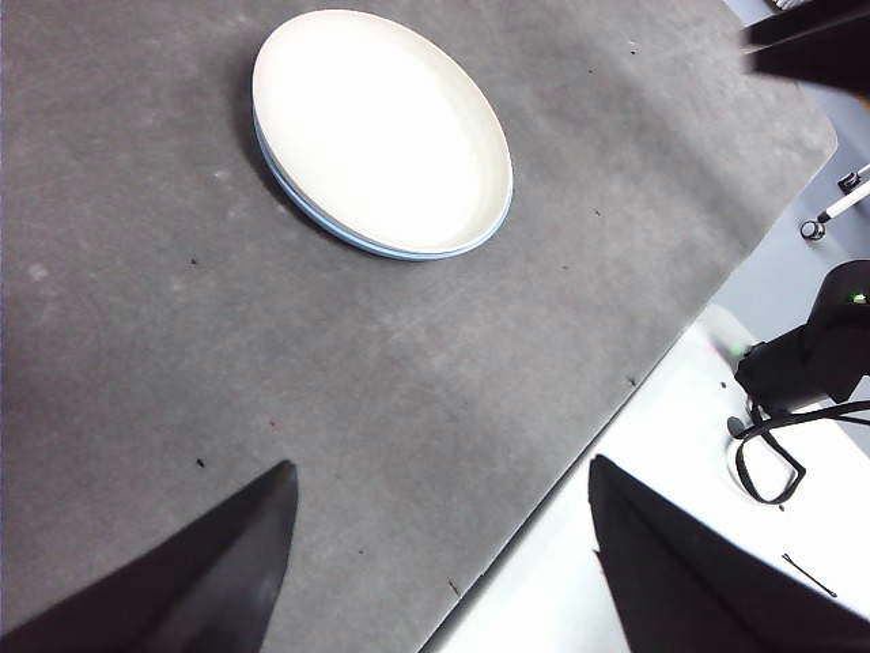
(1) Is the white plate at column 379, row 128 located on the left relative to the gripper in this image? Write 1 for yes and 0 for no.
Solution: 1
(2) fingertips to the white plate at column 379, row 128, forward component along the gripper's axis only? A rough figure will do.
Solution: Around 16 inches forward.
